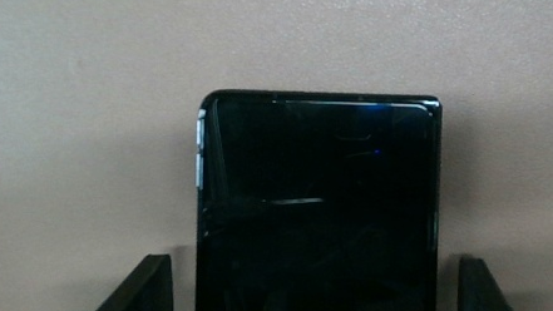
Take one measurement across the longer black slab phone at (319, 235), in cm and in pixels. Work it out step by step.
True size ~ 6.9 cm
Endpoints: (197, 234), (437, 237)
Size in the image = sqrt((437 - 197)**2 + (237 - 234)**2) = 240 px
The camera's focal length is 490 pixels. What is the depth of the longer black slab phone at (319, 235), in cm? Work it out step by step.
Depth = focal length * true size / size in the image = 490 * 6.9 / 240 = 14.1 cm
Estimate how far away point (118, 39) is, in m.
0.15
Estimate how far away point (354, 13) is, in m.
0.15
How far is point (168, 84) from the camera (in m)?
0.15
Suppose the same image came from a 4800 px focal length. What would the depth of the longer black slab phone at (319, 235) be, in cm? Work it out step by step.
Depth = focal length * true size / size in the image = 4800 * 6.9 / 240 = 138.0 cm
